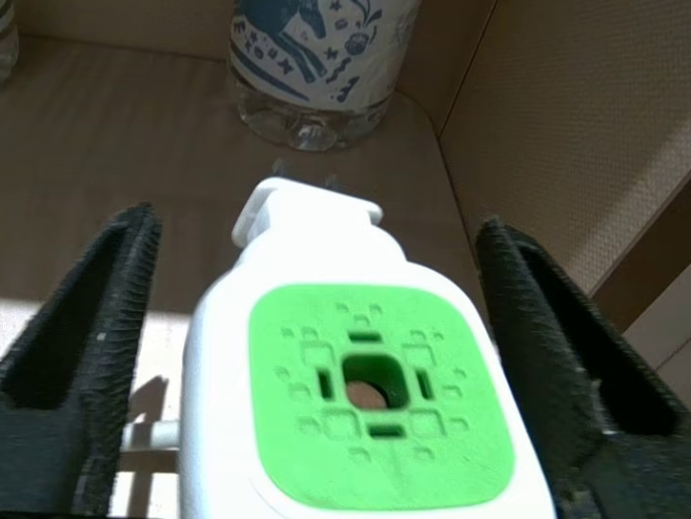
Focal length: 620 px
Tell which is farther away: point column 62, row 372 or point column 413, row 177. Answer in a sentence.
Point column 413, row 177 is the more distant one.
Tell which is farther away: point column 78, row 436 or point column 456, row 227. Answer in a sentence.
Point column 456, row 227 is the more distant one.
Tell which is farther away: point column 674, row 492 or point column 392, row 119. Answer in a sentence.
Point column 392, row 119 is the more distant one.
